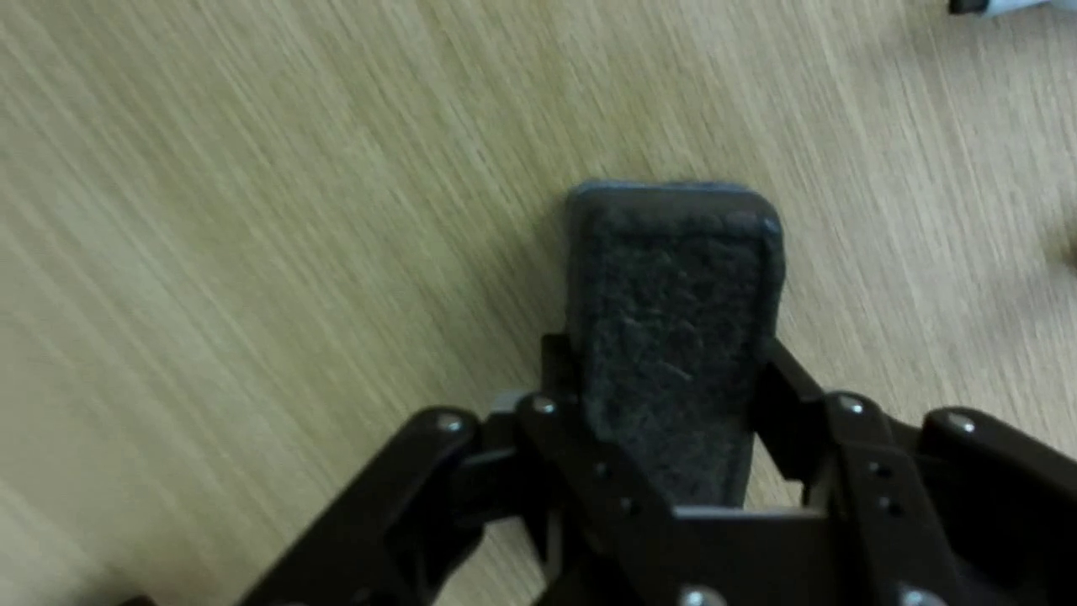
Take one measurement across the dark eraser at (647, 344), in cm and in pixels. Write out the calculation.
Real size ≈ 4.7 cm
Edges: (570, 344), (771, 344)
Size in the image = 771 - 570 = 201 px
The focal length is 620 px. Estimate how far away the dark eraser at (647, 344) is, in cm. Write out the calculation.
Distance from the camera = focal length × real size / size in the image = 620 × 4.7 / 201 = 14.5 cm
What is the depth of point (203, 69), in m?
0.151
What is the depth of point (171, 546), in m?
0.201
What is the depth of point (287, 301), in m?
0.172
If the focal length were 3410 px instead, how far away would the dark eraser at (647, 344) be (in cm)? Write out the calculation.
Distance from the camera = focal length × real size / size in the image = 3410 × 4.7 / 201 = 79.7 cm
